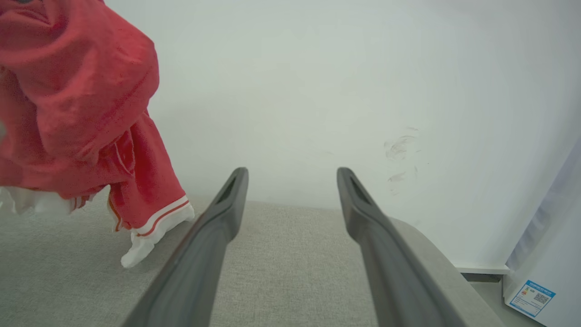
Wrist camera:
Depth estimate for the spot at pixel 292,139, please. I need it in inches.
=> 23.2
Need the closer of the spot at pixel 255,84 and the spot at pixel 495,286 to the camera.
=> spot at pixel 255,84
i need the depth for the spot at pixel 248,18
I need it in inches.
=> 19.3
